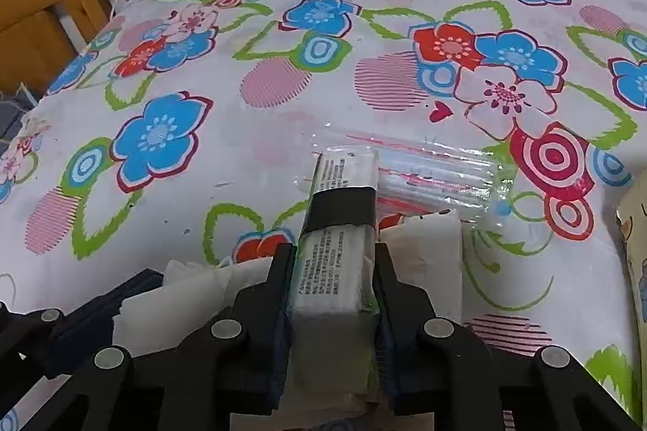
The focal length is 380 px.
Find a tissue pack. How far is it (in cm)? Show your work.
Location: (336, 249)
Endpoints: (292, 276), (372, 278)
Apparent span = √((372 − 292)² + (278 − 276)²) = 80 px
Actual span ≈ 2.0 cm
Depth = focal length × actual span / apparent span = 380 × 2.0 / 80 = 9.5 cm
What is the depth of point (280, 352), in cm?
7.6
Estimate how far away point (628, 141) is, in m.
0.182
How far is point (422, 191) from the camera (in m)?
0.177
